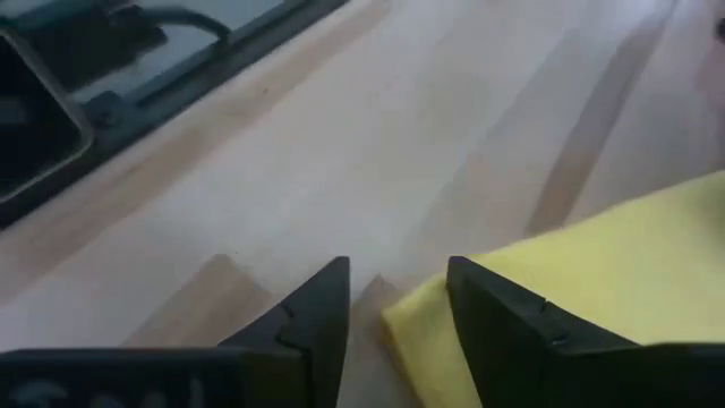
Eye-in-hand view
Operator: Find the left/right offset of the yellow towel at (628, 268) relative to the tips of the gripper.
Robot: right 8.2 centimeters
Operator: What's the along-axis gap between the gripper tips and the yellow towel?
Robot: 1.5 centimeters
Operator: State the up/down offset of the yellow towel from the gripper's pointing line in the gripper's frame.
Robot: down 0.9 centimeters
